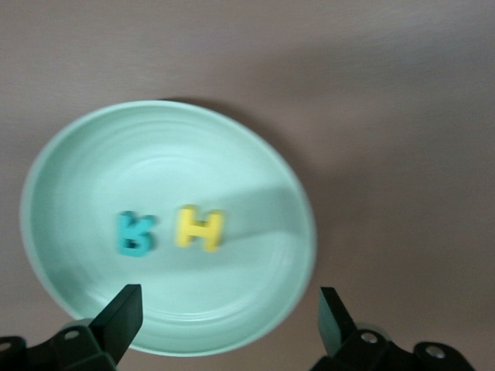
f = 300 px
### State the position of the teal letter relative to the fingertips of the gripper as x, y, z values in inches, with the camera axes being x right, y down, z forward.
(-2.9, -1.1, 2.3)

